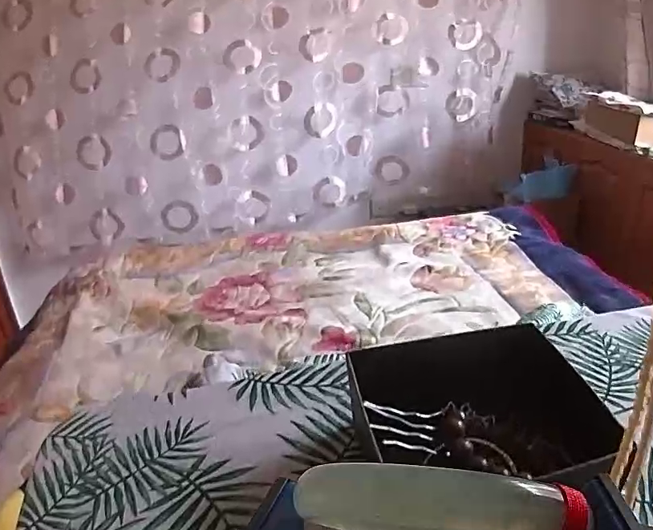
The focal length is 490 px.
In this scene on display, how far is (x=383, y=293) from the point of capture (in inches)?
43.81

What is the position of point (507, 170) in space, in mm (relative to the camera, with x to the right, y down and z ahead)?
(841, -477, 2236)

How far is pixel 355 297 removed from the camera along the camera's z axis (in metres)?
1.103

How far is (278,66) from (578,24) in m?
1.423

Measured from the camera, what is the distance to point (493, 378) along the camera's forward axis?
30.8 centimetres

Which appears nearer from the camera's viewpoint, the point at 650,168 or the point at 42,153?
the point at 650,168

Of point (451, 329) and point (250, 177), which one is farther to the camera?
point (250, 177)

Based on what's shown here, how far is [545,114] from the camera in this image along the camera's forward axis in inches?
82.49

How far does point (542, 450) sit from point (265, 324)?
799 millimetres

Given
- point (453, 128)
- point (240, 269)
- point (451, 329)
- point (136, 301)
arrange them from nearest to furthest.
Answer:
point (451, 329) → point (136, 301) → point (240, 269) → point (453, 128)

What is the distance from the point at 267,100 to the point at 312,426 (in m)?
1.846

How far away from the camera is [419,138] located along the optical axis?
2.119 metres

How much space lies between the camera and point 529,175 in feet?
5.926

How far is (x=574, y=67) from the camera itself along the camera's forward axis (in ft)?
6.830

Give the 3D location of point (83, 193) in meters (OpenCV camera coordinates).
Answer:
(-1.057, -0.343, 1.940)

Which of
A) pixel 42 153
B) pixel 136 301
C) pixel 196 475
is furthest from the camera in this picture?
pixel 42 153

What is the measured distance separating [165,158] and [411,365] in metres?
1.899

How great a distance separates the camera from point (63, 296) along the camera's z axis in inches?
46.70

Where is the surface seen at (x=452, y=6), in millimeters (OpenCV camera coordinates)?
(467, -1150, 1902)

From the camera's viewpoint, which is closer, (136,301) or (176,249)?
(136,301)

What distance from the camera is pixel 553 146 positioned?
1.980 m

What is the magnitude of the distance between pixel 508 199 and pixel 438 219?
22.50 inches

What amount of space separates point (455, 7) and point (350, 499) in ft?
7.282
